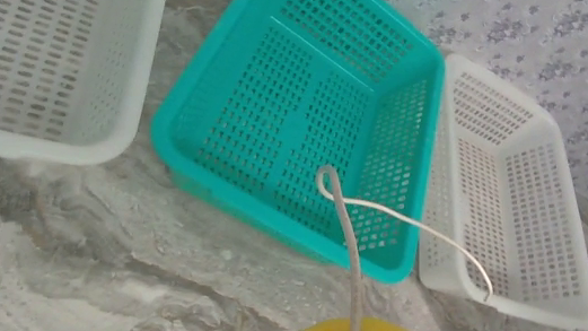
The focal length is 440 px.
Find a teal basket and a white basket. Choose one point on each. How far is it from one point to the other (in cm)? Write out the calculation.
Teal basket: pixel (309, 76), depth ≈ 58.3 cm
White basket: pixel (502, 199), depth ≈ 72.3 cm
Gap across the image ≈ 34.7 cm
Depth gap = 72.3 - 58.3 = 14.0 cm
Total distance = √(gap across the image² + depth gap²) = √(34.7² + 14.0²) = 37.4 cm
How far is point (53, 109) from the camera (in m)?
0.385
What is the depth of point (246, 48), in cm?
53.4
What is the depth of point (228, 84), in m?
0.500
